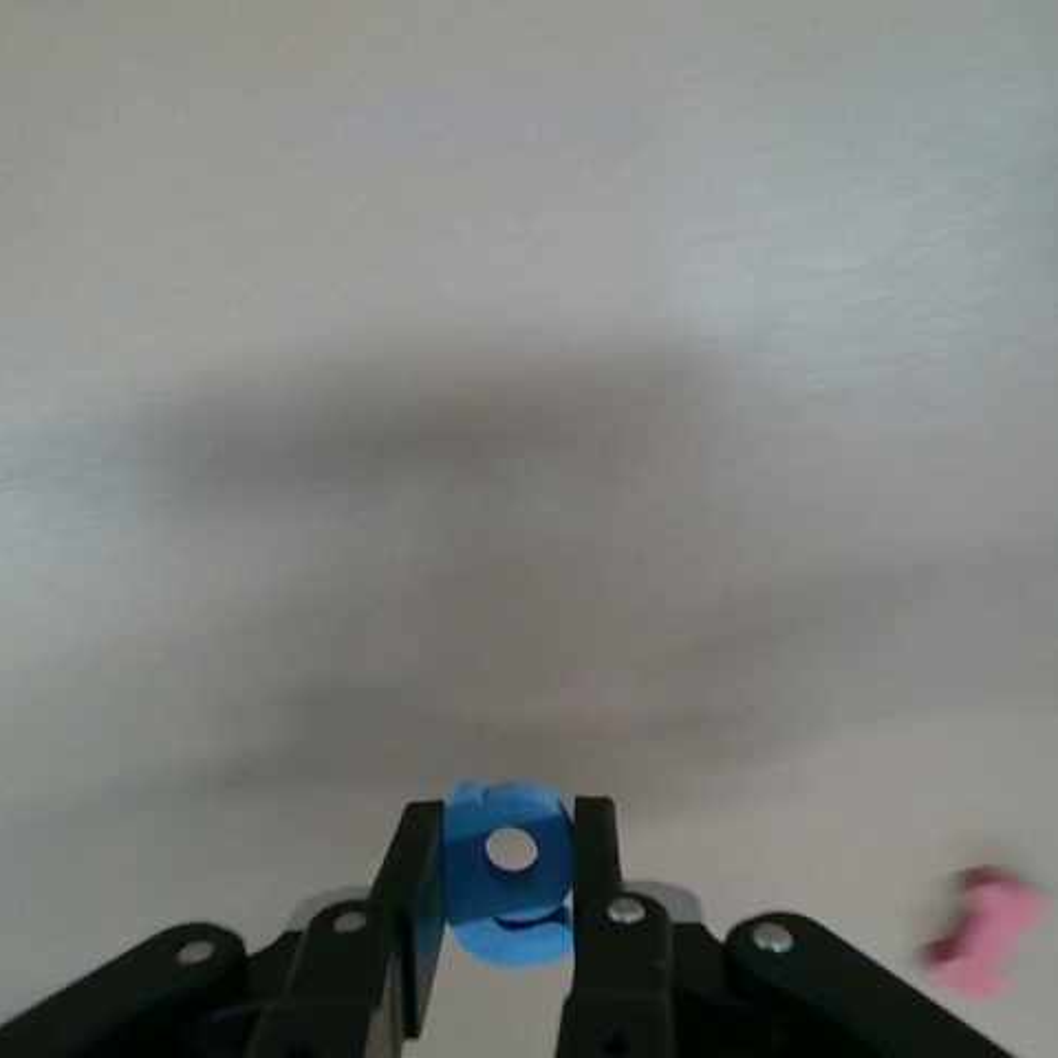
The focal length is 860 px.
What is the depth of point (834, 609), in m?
0.201
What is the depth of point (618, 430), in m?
0.195
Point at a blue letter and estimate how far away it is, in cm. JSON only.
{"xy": [508, 935], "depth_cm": 14.6}
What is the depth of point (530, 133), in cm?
18.3
